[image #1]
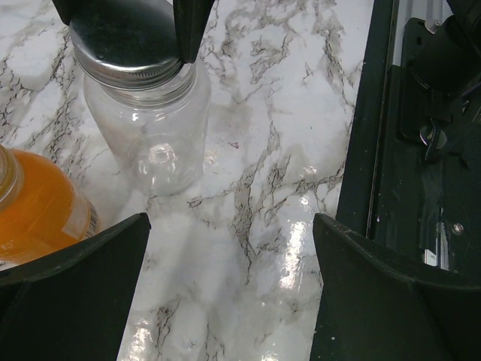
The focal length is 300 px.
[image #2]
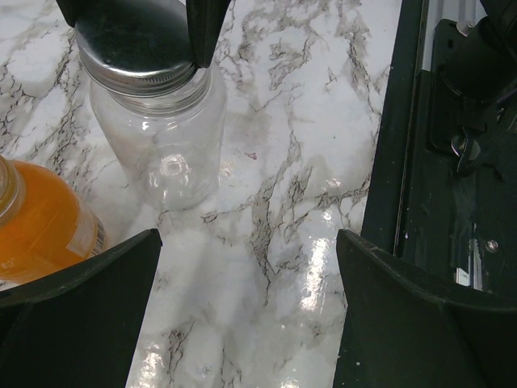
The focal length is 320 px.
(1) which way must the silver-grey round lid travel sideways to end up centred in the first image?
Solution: right
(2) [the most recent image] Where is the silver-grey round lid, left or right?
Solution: left
